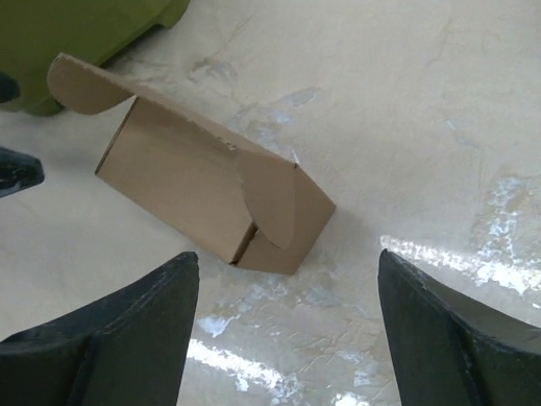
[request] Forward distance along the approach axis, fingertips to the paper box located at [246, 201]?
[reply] Looks like 2.8cm.
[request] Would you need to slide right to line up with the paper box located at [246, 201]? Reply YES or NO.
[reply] NO
